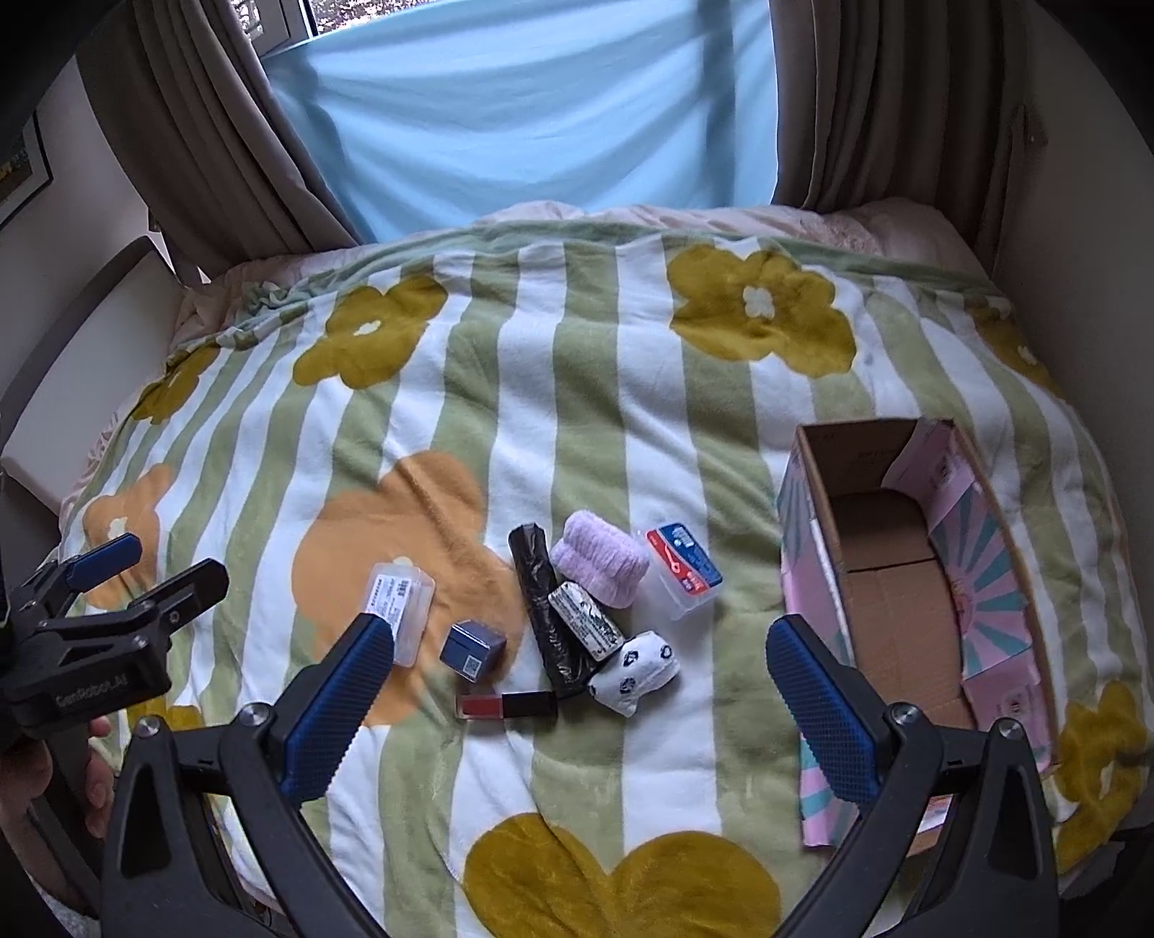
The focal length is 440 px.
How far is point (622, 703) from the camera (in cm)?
30.2
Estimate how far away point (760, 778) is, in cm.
26.3
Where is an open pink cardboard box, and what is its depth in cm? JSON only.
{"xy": [901, 569], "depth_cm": 32.0}
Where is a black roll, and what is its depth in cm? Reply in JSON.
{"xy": [545, 614], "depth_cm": 33.6}
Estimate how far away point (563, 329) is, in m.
0.495
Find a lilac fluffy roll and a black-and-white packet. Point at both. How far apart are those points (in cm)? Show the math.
Lilac fluffy roll: pixel (604, 558), depth ≈ 33.3 cm
Black-and-white packet: pixel (584, 616), depth ≈ 31.6 cm
Offset across the image ≈ 4.4 cm
Depth offset = 33.3 − 31.6 = 1.7 cm
Straight-line distance = √(offset across the image² + depth offset²) = √(4.4² + 1.7²) = 4.7 cm
